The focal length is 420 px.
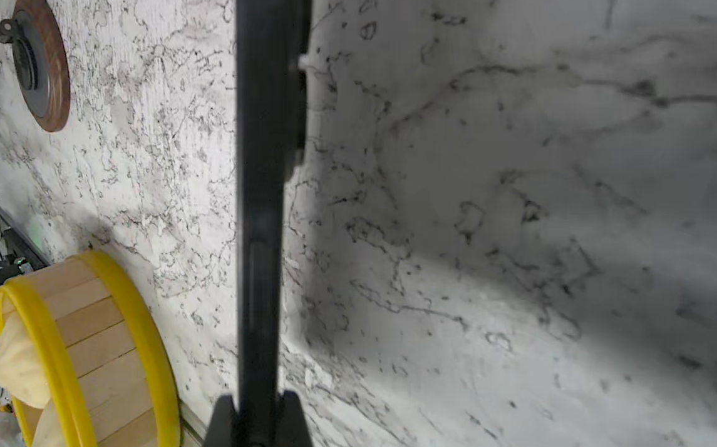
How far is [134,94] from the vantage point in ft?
0.643

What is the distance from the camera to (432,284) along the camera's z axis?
0.435 feet

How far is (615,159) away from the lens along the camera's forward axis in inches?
3.98

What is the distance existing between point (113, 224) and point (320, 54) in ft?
0.667

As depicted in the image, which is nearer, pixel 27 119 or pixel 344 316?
pixel 344 316

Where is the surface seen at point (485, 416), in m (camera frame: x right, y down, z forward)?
(0.033, 0.050, 0.137)

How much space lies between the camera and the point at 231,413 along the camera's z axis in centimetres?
8.4

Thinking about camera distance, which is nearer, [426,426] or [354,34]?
[354,34]

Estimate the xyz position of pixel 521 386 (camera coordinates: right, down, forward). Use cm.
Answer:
(3.9, 3.9, 12.8)

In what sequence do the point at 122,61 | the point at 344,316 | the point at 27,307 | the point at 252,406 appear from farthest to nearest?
1. the point at 27,307
2. the point at 122,61
3. the point at 344,316
4. the point at 252,406

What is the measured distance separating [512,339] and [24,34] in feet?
1.076

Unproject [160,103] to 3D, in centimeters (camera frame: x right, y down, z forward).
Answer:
(-9.7, -5.5, 18.6)

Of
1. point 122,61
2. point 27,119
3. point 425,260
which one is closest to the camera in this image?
point 425,260

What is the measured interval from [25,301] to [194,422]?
0.412ft

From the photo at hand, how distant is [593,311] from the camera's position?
0.113 m

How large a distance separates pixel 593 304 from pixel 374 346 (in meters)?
0.065

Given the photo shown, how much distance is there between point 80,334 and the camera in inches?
8.78

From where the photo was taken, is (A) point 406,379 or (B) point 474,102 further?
(A) point 406,379

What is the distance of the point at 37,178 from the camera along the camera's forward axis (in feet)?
1.072

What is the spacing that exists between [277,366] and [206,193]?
0.127 meters

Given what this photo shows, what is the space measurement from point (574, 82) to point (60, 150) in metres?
0.328

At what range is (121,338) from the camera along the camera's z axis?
237 millimetres

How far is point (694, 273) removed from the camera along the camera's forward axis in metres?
0.101
